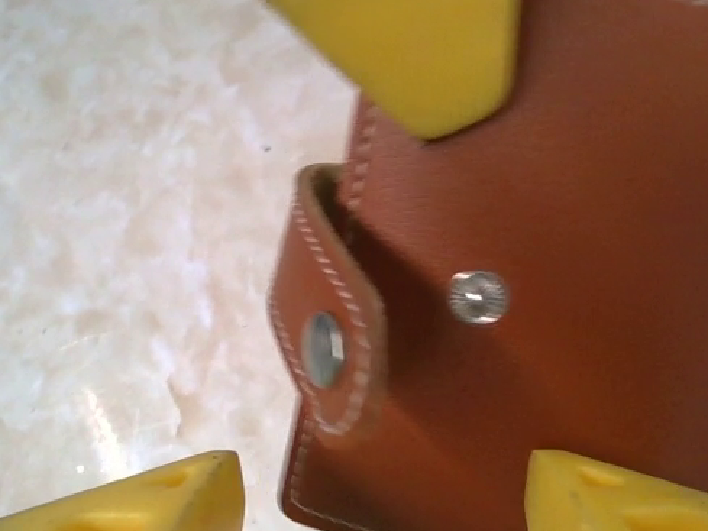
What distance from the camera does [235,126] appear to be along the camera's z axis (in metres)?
0.297

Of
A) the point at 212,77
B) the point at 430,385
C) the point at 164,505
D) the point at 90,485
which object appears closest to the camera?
the point at 164,505

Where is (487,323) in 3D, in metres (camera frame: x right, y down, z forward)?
(0.021, 0.009, 0.090)

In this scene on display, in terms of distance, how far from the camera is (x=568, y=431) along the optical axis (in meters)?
0.093

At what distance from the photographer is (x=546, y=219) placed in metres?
0.086

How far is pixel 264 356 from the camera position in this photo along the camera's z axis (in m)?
0.245

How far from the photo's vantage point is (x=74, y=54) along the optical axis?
32.9 cm

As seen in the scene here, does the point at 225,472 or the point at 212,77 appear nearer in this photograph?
the point at 225,472

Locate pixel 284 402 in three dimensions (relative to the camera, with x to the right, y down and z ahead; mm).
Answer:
(-28, 56, 235)

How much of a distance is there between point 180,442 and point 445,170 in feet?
0.623

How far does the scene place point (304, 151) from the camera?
0.286 metres

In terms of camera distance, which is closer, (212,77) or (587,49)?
(587,49)

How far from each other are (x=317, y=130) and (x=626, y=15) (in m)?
0.222

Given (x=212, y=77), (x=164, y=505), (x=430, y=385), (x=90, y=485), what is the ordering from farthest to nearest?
(x=212, y=77), (x=90, y=485), (x=430, y=385), (x=164, y=505)

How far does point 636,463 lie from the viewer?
3.62 inches

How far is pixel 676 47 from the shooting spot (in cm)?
7.8

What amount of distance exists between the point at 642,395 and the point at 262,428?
0.562 feet

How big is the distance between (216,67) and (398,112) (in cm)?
26.4

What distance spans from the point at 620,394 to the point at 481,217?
0.037 meters

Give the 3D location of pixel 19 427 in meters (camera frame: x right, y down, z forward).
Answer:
(-0.139, 0.068, 0.243)

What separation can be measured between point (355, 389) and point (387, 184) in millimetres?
35

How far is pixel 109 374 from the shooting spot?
0.248 metres

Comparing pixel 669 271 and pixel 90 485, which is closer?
pixel 669 271
